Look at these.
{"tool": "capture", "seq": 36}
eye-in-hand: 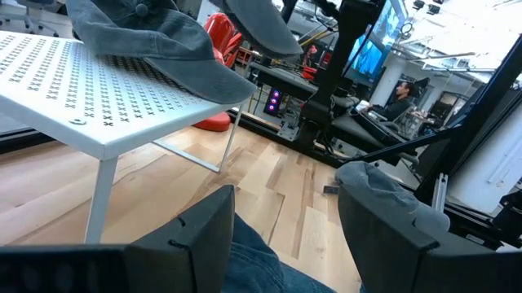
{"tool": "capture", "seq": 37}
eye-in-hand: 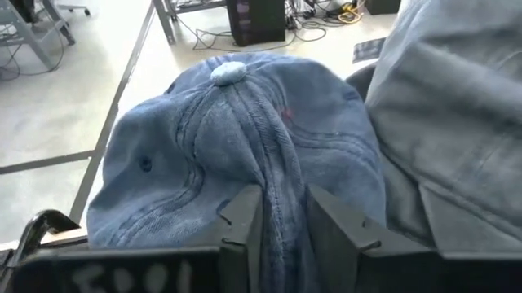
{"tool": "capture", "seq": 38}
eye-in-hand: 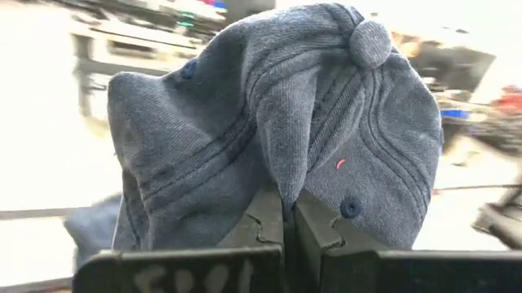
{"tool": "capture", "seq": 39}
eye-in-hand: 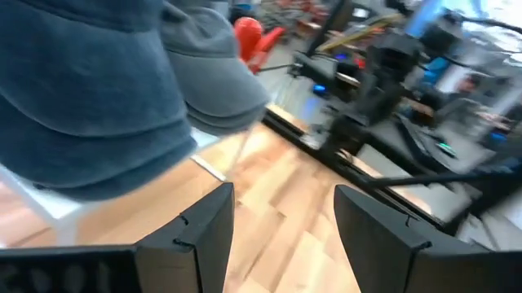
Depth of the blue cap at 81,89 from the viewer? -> about 19.7 cm
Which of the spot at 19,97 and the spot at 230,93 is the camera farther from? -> the spot at 230,93
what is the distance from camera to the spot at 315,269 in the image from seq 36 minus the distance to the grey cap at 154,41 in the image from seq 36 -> about 4.9 cm
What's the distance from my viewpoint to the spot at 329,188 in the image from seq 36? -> about 63.6 cm
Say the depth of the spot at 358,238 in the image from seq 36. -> about 8.8 cm
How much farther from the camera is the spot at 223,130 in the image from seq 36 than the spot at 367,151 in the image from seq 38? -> 64.4 cm
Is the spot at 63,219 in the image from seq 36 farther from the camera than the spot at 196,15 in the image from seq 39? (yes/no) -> no
